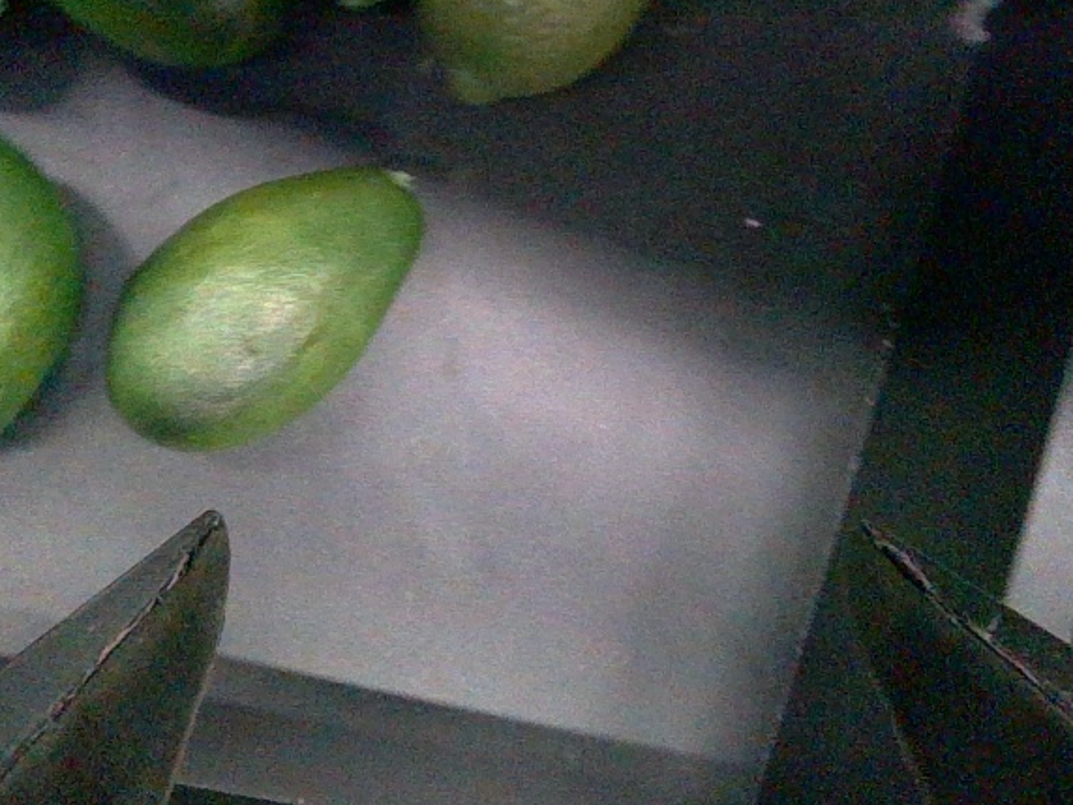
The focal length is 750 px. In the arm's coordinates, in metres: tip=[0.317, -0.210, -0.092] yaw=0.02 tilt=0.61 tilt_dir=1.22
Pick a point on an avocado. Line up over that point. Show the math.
Avocado: at (257, 312)
Spot straight below the gripper: (393, 469)
Offset right in the picture: about -0.038 m
Offset up in the picture: about 0.038 m
Picture right, in the arm's axes = (cos(yaw), sin(yaw)) = (cos(0.02), sin(0.02)) = (1.000, 0.020)
Picture up, in the arm's axes = (-sin(yaw), cos(yaw)) = (-0.020, 1.000)
Move = offset right * picture right + offset up * picture up = -0.038 * (1.000, 0.020) + 0.038 * (-0.020, 1.000) = (-0.039, 0.037) m
Target = tip + move = (0.317, -0.210) + (-0.039, 0.037) = (0.278, -0.173) m
Distance to move = sqrt((-0.039)^2 + 0.037^2) = 0.054 m
Lined up before moving (within 0.02 m)? 0.054 >= 0.02, so no
